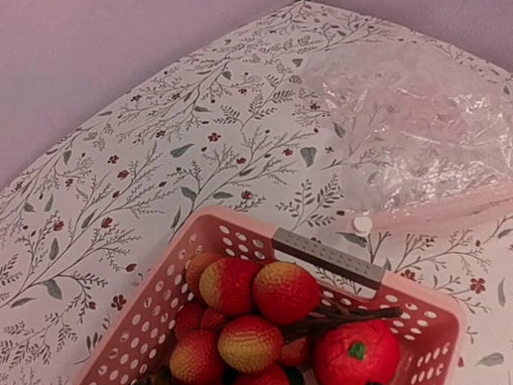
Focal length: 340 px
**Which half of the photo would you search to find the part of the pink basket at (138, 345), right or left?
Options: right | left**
left

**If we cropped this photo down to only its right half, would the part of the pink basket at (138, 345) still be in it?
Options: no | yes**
no

